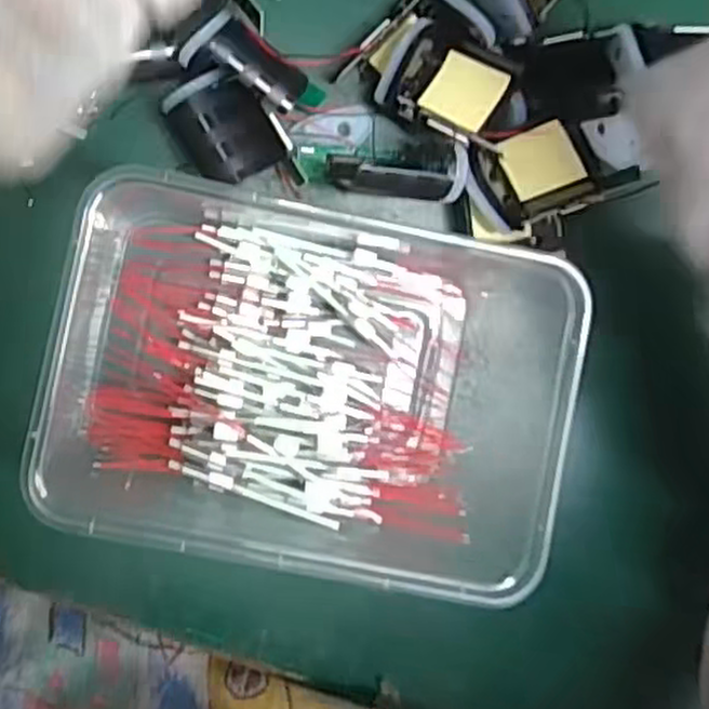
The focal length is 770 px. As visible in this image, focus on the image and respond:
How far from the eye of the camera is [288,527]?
0.29 metres

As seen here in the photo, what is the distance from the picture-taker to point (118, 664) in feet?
0.99

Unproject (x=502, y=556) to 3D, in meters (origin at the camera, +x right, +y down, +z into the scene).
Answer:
(0.045, 0.062, 0.296)

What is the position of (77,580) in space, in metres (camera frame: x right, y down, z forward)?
(-0.105, 0.080, 0.295)

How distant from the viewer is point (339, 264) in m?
0.29

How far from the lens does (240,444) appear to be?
277mm

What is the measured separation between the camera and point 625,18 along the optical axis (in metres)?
0.31

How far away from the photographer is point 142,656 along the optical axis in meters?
0.32

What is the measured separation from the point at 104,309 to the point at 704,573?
0.819ft

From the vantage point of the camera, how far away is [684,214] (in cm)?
25.0

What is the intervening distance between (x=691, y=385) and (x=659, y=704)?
12.6 cm

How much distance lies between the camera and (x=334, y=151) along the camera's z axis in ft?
0.92

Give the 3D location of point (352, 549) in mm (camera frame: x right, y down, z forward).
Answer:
(-5, 62, 291)

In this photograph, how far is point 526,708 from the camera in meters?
0.36
